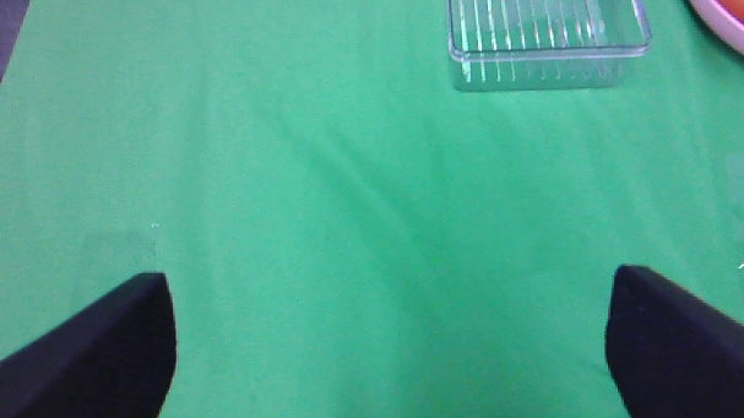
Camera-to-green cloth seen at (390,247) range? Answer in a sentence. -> The camera sees the green cloth at a depth of 15.2 inches.
